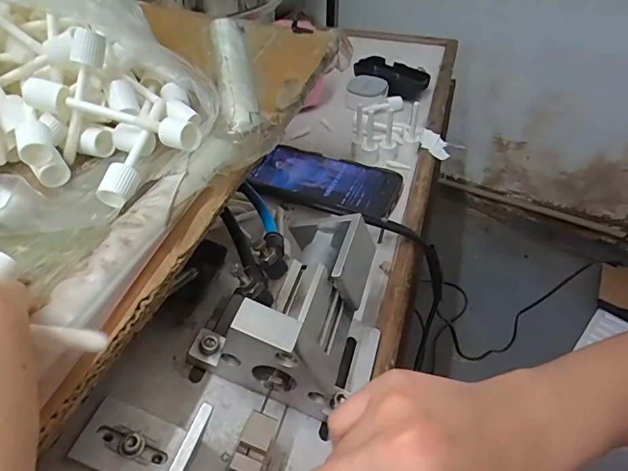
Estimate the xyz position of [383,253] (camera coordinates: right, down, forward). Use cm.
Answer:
(6.5, 1.7, 42.0)

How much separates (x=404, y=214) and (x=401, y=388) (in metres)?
0.274

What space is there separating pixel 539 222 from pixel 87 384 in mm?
1516

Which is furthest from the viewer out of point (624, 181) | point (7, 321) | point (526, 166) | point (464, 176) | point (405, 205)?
point (464, 176)

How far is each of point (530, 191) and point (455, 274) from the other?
35.6 cm

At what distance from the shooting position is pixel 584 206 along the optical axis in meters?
1.329

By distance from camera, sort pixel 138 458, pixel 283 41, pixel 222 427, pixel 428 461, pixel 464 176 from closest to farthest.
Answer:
pixel 428 461 < pixel 138 458 < pixel 222 427 < pixel 283 41 < pixel 464 176

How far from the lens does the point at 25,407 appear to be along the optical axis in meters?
0.123

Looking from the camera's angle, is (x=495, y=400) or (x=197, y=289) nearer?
(x=495, y=400)

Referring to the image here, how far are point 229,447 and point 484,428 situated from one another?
0.485 ft

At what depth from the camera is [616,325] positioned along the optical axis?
3.938 ft

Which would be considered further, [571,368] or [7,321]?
[571,368]

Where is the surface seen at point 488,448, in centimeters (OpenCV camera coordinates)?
(7.3, 8.9, 18.6)

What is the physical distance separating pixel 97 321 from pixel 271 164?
1.108 ft

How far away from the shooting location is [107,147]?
0.293 metres

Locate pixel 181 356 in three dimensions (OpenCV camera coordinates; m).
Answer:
(-0.085, 0.078, 0.285)

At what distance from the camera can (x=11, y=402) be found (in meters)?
0.120

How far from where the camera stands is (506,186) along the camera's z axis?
4.807 feet

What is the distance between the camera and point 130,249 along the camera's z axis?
22.0 centimetres

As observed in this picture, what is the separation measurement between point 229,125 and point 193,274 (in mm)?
102

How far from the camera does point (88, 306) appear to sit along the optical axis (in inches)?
7.85

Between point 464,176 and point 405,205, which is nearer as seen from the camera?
point 405,205

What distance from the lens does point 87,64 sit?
0.273m
